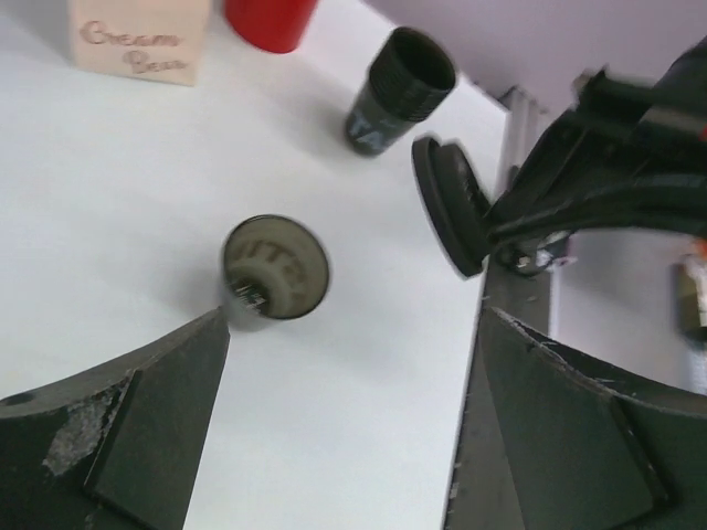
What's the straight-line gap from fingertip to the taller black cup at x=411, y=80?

361 millimetres.

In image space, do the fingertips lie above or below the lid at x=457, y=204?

Below.

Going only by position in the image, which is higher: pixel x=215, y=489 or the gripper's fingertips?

The gripper's fingertips.

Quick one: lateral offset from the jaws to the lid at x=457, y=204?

55 millimetres to the right.

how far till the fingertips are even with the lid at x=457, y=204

87 millimetres.

